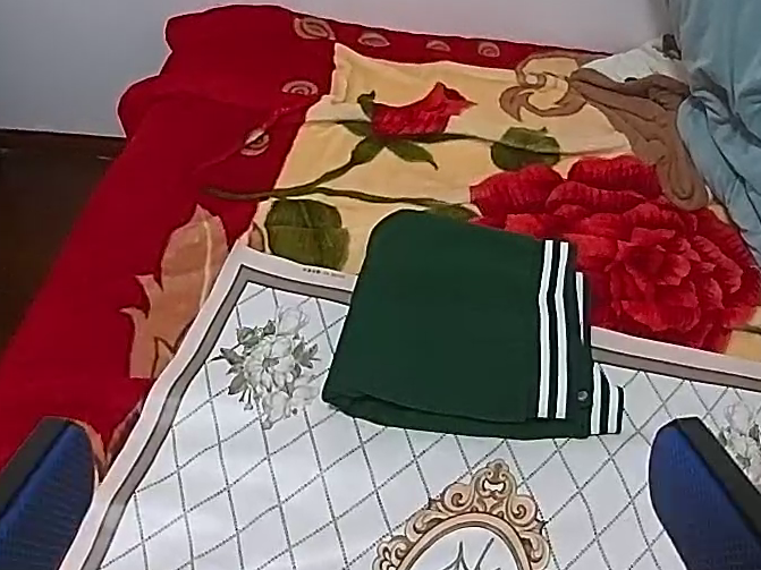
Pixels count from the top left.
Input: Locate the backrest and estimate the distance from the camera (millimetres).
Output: Not in view.
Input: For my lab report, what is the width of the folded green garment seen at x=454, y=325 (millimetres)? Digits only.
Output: 322
